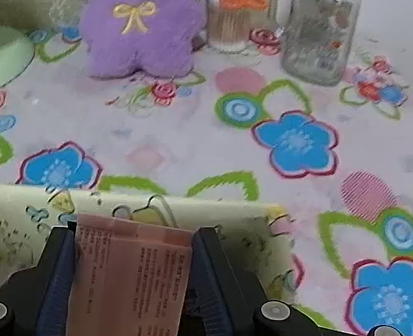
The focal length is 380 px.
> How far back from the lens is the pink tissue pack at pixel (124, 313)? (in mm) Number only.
118
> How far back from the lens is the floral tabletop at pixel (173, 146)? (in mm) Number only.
341
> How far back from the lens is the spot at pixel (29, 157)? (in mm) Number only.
320
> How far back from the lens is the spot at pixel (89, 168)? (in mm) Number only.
317
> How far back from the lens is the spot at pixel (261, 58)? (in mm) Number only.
452
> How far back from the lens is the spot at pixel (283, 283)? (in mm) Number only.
149
